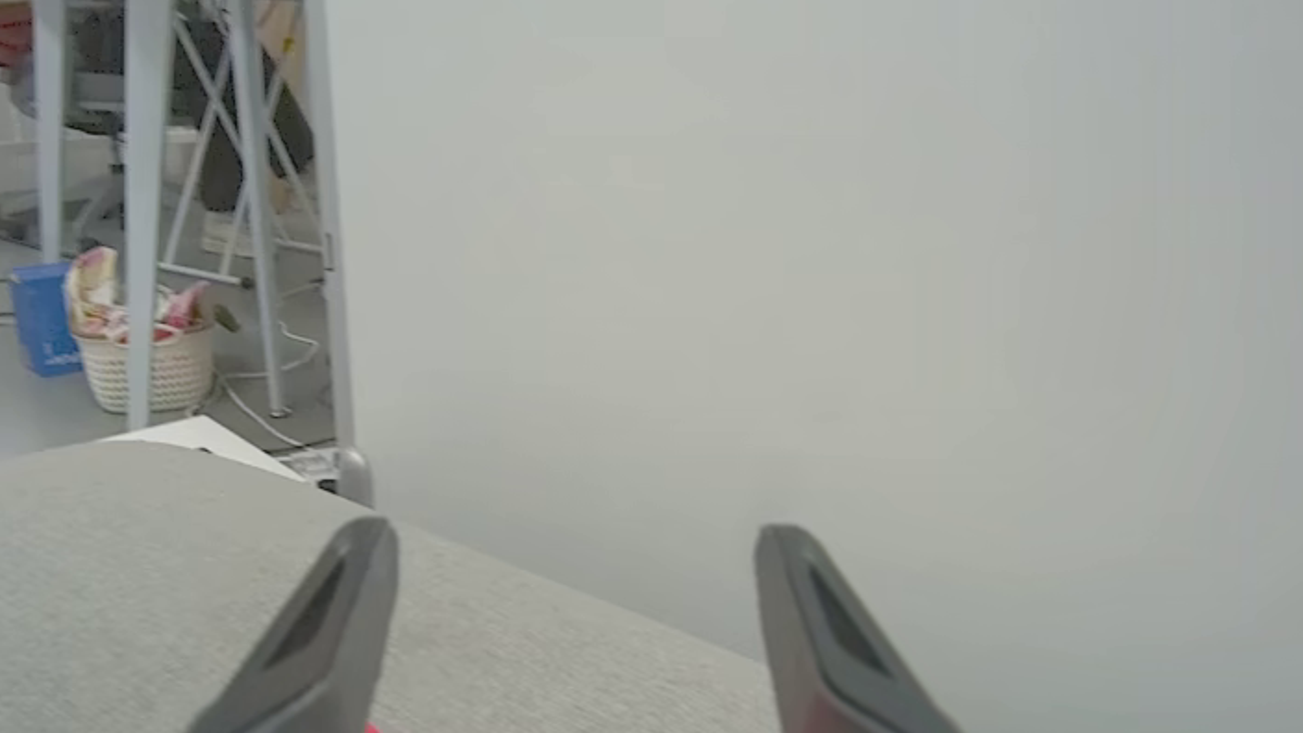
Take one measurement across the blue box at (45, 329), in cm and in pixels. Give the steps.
Real size ≈ 21.8 cm
Endpoints: (36, 264), (52, 376)
Size in the image = sqrt((52 - 36)^2 + (376 - 264)^2) = 113 px
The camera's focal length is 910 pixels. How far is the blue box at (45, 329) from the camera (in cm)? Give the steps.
Distance = focal length * real size / size in the image = 910 * 21.8 / 113 = 175.6 cm
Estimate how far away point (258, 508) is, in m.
0.56
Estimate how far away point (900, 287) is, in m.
0.53
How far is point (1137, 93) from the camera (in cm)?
42.6
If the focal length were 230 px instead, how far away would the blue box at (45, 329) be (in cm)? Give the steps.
Distance = focal length * real size / size in the image = 230 * 21.8 / 113 = 44.4 cm
